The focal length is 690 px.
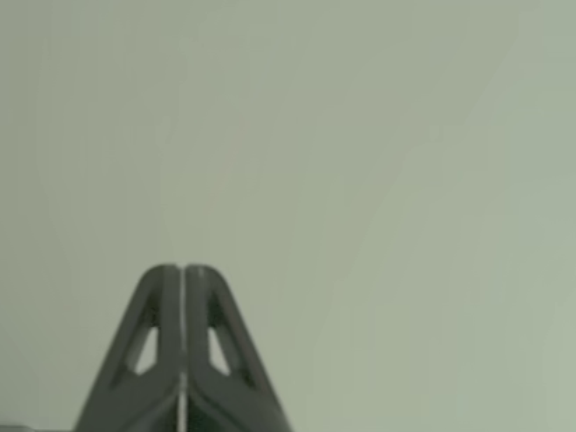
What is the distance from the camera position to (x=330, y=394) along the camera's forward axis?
83.8cm

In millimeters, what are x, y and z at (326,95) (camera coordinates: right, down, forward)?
(32, -103, 603)

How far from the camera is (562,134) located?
2.088 ft

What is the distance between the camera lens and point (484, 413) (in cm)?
86.7

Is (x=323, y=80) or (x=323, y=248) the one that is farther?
(x=323, y=248)

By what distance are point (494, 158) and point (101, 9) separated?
36.6 centimetres

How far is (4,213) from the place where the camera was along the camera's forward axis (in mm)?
655

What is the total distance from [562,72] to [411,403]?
428 mm

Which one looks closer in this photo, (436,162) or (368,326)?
(436,162)

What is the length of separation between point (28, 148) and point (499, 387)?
0.60 meters

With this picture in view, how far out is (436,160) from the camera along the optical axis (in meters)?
0.65

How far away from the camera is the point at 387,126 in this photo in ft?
2.05

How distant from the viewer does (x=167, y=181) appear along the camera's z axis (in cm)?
64.4

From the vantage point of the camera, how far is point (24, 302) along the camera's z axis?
725mm

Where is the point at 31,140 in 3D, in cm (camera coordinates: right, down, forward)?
(-23.5, -7.2, 60.8)

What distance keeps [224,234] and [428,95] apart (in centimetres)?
22.8

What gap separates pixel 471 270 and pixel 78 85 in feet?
1.40

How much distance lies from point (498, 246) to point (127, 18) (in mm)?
414

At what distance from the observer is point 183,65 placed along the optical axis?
57.9 cm

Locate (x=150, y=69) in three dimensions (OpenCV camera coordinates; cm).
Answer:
(-11.6, -12.7, 57.8)
